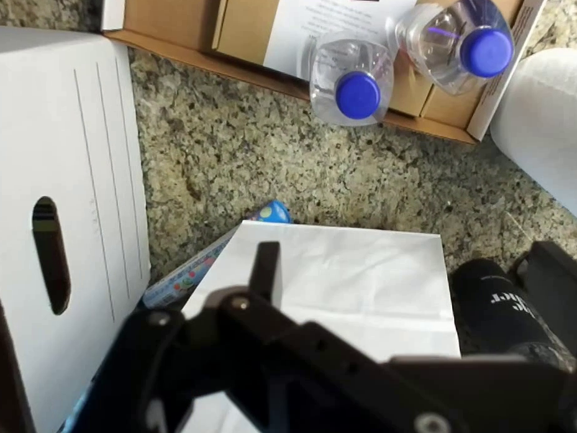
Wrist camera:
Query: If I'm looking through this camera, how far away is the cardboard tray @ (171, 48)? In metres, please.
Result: 0.474 m
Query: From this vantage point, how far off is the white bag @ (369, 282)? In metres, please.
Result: 0.428 m
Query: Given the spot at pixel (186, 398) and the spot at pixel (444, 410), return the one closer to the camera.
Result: the spot at pixel (444, 410)
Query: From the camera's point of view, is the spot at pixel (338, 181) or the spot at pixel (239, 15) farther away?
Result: the spot at pixel (338, 181)
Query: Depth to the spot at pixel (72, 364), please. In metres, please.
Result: 0.421 m
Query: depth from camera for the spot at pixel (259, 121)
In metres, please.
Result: 0.523 m
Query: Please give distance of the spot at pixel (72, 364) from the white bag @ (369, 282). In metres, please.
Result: 0.277 m
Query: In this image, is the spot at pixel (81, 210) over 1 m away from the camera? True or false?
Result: false
